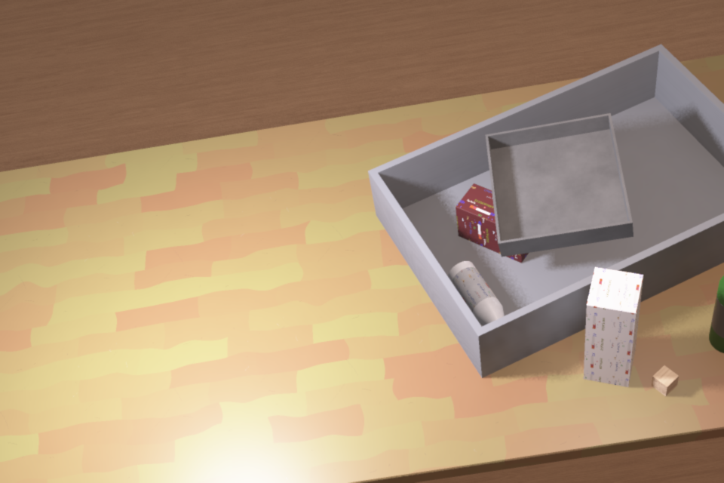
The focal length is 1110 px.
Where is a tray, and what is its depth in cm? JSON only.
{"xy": [558, 186], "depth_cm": 188.8}
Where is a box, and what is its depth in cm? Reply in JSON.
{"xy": [612, 326], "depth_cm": 163.2}
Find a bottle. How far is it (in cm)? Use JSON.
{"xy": [476, 293], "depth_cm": 183.5}
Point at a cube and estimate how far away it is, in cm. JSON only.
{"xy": [664, 380], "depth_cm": 171.2}
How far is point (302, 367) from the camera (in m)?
1.847
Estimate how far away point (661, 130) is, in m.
2.072
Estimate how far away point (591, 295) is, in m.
1.619
